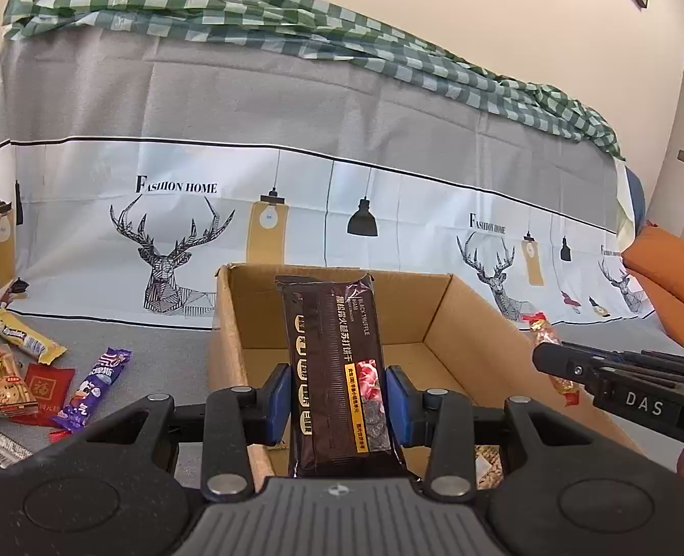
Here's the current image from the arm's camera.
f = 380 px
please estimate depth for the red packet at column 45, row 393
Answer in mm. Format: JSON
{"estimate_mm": 266}
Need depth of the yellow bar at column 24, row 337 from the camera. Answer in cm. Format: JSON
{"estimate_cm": 29.4}
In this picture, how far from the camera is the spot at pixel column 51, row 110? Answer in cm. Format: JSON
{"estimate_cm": 39.9}
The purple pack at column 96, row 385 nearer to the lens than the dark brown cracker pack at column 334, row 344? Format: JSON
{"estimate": false}
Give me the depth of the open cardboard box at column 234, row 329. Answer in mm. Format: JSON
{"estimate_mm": 257}
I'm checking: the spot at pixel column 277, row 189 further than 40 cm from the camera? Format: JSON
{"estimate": true}
